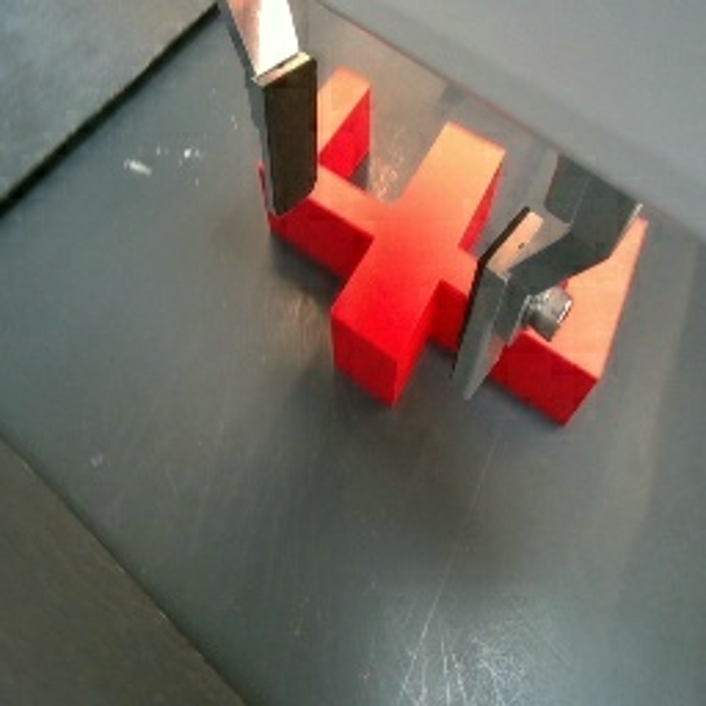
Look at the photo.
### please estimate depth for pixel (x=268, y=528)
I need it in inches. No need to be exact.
6 in.

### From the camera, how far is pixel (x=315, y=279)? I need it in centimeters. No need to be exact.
Around 21 cm.

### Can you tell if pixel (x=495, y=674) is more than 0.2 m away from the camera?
no

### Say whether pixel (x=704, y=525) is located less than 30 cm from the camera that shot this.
yes

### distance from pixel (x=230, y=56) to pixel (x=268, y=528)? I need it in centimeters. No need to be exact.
24 cm

